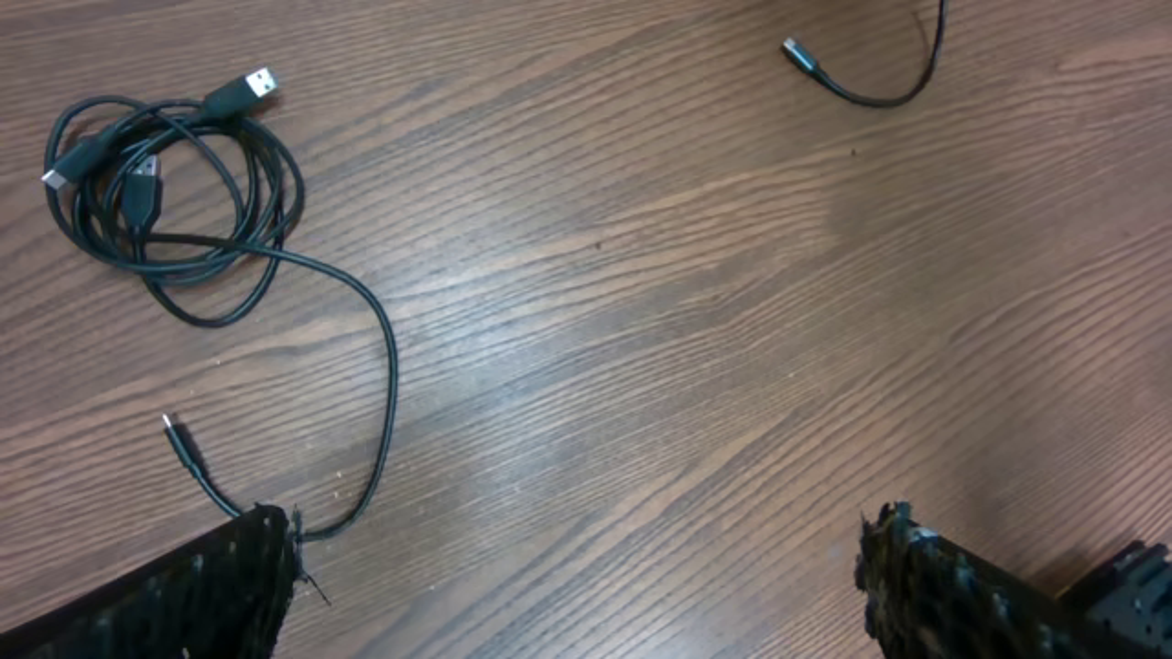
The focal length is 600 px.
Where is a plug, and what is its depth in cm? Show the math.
Pixel: (229, 101)
Endpoints: (202, 114), (274, 78)
Size in pixels = sqrt((274 - 202)^2 + (114 - 78)^2) = 80 px
Actual size ≈ 4.2 cm
Distance from the camera = focal length * actual size / size in pixels = 600 * 4.2 / 80 = 31.5 cm
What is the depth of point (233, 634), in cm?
8.3
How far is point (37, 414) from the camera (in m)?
0.292
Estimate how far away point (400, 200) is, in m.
0.353
